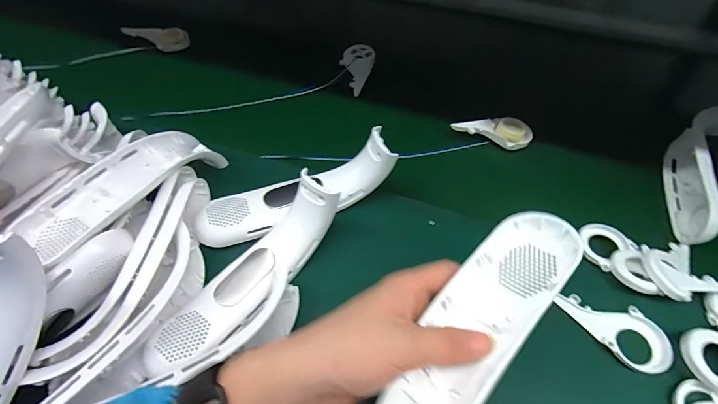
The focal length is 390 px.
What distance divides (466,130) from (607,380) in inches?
10.87

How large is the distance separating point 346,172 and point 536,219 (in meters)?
0.195

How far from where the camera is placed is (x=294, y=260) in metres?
0.350

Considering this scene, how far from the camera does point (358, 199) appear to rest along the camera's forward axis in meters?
0.392

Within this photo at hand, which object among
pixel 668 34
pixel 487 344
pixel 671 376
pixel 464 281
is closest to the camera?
pixel 487 344

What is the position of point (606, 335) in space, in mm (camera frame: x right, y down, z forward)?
(201, 108, 318)

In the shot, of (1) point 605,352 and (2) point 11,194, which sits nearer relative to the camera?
(1) point 605,352

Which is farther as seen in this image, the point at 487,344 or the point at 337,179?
the point at 337,179

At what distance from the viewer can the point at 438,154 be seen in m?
0.459

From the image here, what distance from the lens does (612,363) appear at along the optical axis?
310mm

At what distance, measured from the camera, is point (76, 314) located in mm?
314

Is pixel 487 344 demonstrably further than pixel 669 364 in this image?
No

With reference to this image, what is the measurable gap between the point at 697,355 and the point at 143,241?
0.448m

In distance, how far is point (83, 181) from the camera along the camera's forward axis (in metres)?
0.337

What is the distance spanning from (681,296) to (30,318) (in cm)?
49.3

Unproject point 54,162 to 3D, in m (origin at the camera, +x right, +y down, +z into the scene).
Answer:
(-0.281, -0.036, 0.361)

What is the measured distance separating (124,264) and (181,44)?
15.93 inches

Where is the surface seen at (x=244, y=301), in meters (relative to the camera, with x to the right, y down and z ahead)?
(-0.095, 0.083, 0.324)

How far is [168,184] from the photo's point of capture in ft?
1.169

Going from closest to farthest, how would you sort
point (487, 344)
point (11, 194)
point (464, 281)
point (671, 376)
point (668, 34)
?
point (487, 344), point (464, 281), point (671, 376), point (11, 194), point (668, 34)

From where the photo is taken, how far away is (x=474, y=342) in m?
0.225

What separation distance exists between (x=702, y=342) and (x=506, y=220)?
192 mm

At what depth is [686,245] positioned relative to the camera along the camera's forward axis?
0.373m
